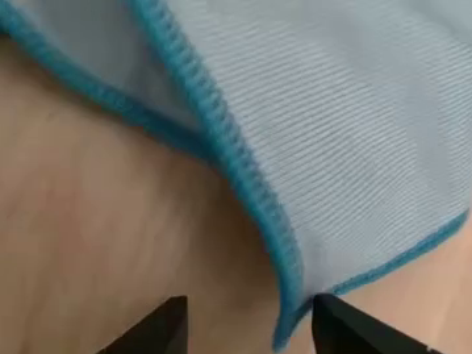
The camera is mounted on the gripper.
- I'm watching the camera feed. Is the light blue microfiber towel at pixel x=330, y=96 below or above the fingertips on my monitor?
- above
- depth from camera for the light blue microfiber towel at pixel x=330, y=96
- ~10.8 centimeters
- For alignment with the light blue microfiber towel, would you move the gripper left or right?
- right
